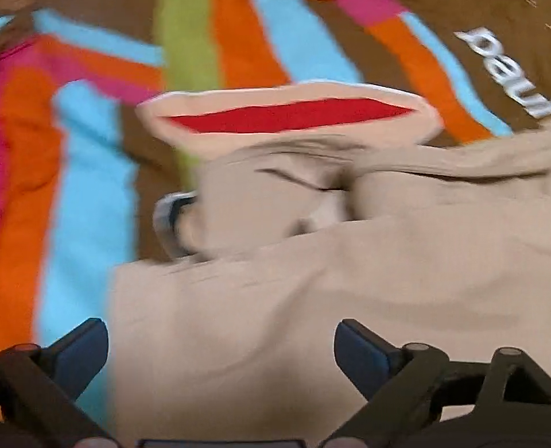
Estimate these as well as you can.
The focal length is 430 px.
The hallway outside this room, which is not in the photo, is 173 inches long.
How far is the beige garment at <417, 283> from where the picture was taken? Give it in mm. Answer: 276 mm
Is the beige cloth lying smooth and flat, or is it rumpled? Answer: It is rumpled, with folds along its upper edge.
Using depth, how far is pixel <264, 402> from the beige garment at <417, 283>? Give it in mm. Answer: 131 mm
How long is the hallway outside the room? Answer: 173 inches
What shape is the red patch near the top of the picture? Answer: It is long and narrow, tapering towards its ends.
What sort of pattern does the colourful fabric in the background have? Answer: Multicoloured stripes
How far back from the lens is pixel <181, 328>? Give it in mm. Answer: 239 mm
